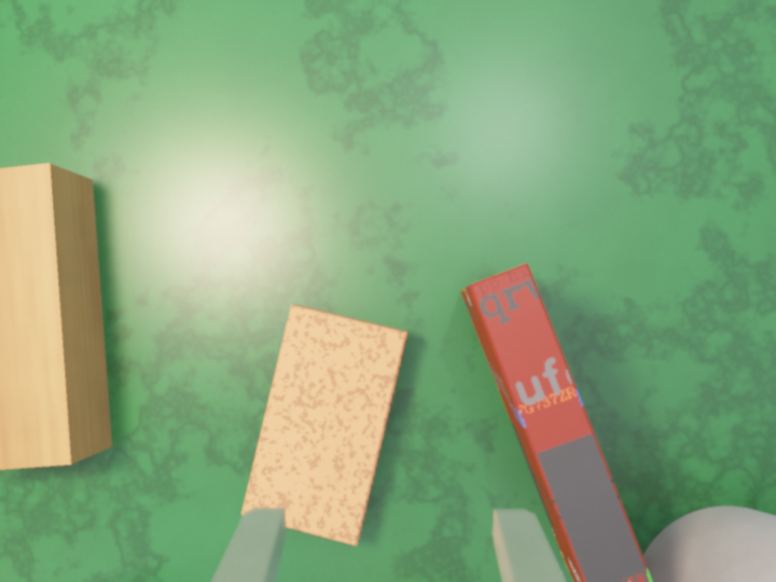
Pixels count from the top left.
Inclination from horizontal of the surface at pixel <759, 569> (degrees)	89°
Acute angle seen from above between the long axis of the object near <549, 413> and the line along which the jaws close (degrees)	69°
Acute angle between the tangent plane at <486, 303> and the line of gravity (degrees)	90°
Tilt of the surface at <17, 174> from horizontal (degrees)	0°
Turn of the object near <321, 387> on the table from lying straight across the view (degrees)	77°
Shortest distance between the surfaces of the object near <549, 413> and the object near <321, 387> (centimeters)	3 centimeters
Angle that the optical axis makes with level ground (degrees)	85°
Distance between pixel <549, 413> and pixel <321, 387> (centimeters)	9 centimeters
